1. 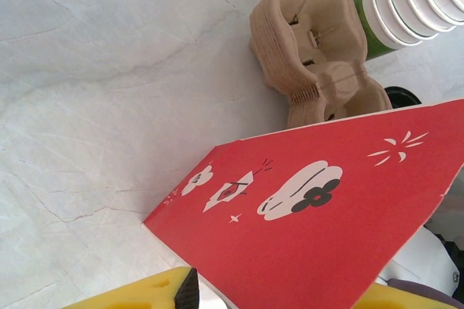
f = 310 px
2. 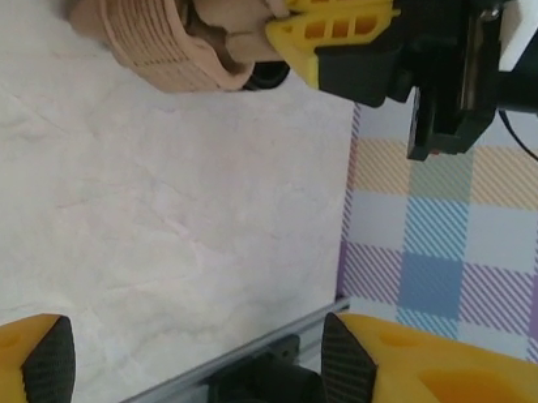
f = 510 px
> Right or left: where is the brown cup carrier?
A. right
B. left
B.
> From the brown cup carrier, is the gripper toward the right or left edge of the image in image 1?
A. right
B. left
B.
